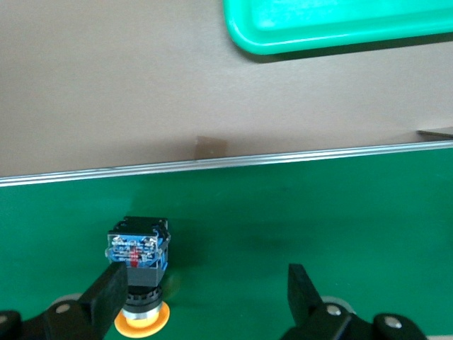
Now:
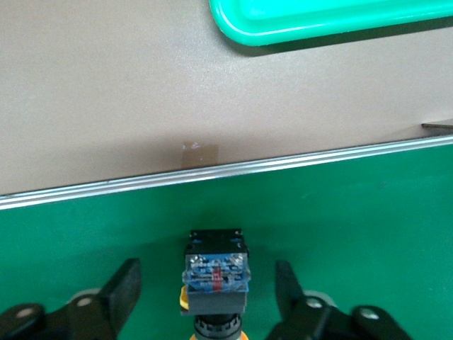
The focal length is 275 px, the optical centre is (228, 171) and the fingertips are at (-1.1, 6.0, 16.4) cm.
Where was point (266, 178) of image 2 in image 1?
[264, 170]
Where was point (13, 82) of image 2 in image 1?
[57, 78]
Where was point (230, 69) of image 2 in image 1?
[241, 73]
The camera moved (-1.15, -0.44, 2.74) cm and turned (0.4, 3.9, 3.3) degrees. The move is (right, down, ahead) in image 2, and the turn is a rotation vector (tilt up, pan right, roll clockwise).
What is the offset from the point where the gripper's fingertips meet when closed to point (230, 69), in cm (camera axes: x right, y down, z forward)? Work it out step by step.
Match in image 1: (241, 73)
Lens distortion: small
Without the rotation = (241, 73) rotated by (-0.4, -3.9, -3.3) degrees = (217, 75)
Parallax in x = 217 - 230 = -13 px
Pixels from centre = 217 - 228 = -11 px
Depth = (focal length * move right - pixels from centre * move ahead) / parallax = (275 * (-1.15) - (-11) * 2.74) / (-13) = (-316.25 - (-30.14)) / (-13) = -286.11 / (-13) = 22.0 cm
Right of the camera = (x - centre x) * depth / focal length = (230 - 228) * 22.0 / 275 = 0.2 cm
Down from the camera = (y - centre y) * depth / focal length = (69 - 171) * 22.0 / 275 = -8.2 cm
Offset = (right, down, depth) - fingertips = (0.2, -8.2, 22.0) - (-1.1, 6.0, 16.4) = (1.3, -14.2, 5.6) cm
If I closed now, would that point be between the fingertips? no
